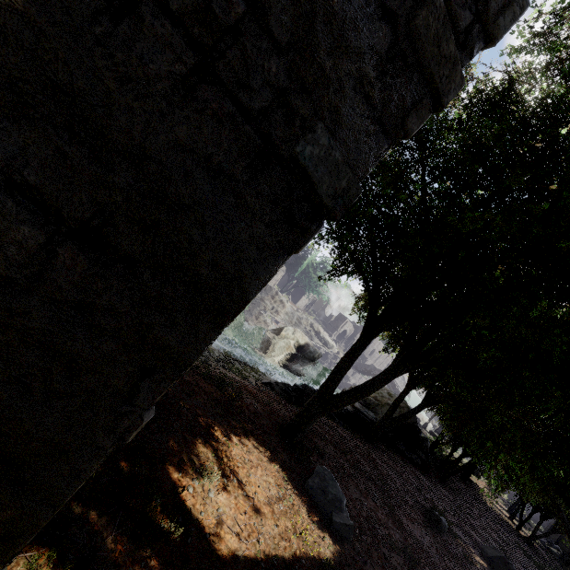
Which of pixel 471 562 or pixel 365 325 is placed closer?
pixel 365 325

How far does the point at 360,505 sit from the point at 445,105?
8950 mm

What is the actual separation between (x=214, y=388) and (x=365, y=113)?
22.9ft

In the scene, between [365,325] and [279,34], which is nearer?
[279,34]

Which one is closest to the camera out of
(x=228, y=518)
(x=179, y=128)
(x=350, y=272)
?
(x=179, y=128)

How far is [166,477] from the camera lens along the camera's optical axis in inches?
159

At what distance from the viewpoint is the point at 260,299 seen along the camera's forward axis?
46.8 meters

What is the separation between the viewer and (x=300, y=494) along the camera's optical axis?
606 cm

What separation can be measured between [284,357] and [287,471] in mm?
22214

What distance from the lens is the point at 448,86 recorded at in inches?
95.4

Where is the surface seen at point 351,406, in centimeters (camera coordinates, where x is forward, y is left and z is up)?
(2173, -489, -896)

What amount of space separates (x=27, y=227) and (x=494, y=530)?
87.9 ft

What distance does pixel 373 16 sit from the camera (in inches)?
78.9

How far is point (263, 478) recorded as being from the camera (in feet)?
18.5

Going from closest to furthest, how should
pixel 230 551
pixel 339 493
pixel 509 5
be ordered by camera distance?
pixel 509 5 → pixel 230 551 → pixel 339 493

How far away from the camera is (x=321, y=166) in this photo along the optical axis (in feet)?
7.22

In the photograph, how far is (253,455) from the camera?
6040mm

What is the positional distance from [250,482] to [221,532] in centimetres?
135

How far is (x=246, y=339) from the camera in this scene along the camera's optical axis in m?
26.5

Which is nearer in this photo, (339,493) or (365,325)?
(339,493)

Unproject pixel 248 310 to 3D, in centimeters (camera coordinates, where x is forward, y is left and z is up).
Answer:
(3819, 475, -335)

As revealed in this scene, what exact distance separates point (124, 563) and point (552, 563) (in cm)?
3877

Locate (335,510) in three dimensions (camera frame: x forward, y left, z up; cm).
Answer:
(613, -105, -468)
